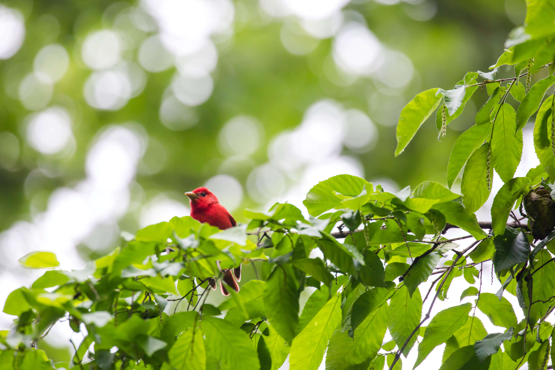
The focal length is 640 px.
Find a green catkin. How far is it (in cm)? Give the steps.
Position in the image: (488, 170)
Opposite edges: (488, 150), (488, 189)
Apparent span = 189 - 150 = 39 px
True span ~ 5.7 cm
Distance = focal length * true span / apparent span = 640 * 5.7 / 39 = 93.5 cm
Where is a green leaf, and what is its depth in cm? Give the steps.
Position in the image: (505, 143)
Opposite edges: (505, 102), (506, 181)
Apparent span = sqrt((506 - 505)**2 + (181 - 102)**2) = 79 px
True span ~ 11.3 cm
Distance = focal length * true span / apparent span = 640 * 11.3 / 79 = 91.5 cm
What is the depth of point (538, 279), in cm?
89.0
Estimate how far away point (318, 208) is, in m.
0.836
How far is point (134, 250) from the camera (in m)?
0.742
